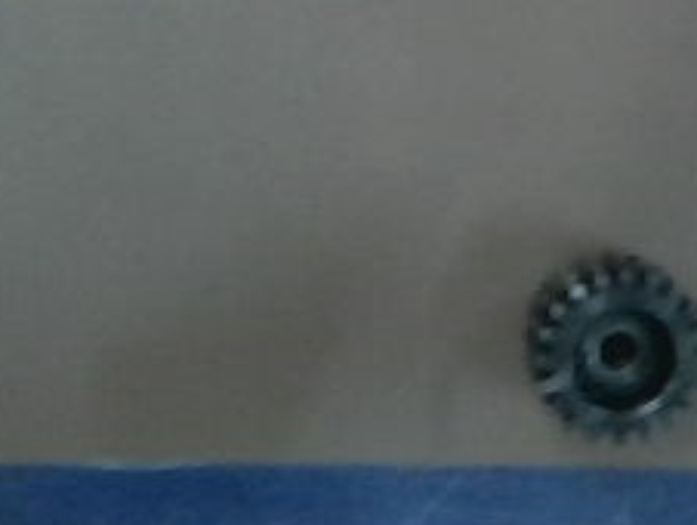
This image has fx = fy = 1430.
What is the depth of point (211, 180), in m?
0.175
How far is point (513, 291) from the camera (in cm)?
18.1
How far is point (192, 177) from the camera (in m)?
0.175
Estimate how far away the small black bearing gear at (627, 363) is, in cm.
18.7
